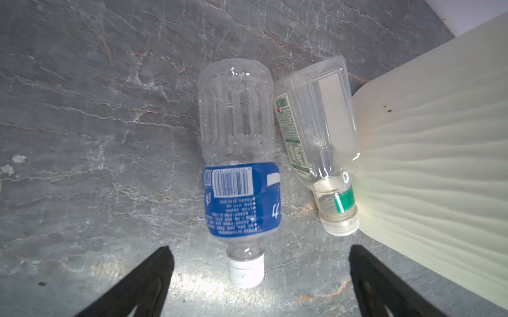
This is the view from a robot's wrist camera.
> If the green-printed label at 344,199 and the bottle at 235,83 were packed in a box in reverse order from how the photo shows them, which side would the bottle at 235,83 be on, right or left?
right
> Pushing the green-printed label at 344,199 leftward: does that bring it nearer the image centre?
yes
> With y measured upward from the image's bottom edge, which of the green-printed label at 344,199 or the bottle at 235,83 comes first when sorting by y ascending?
the green-printed label
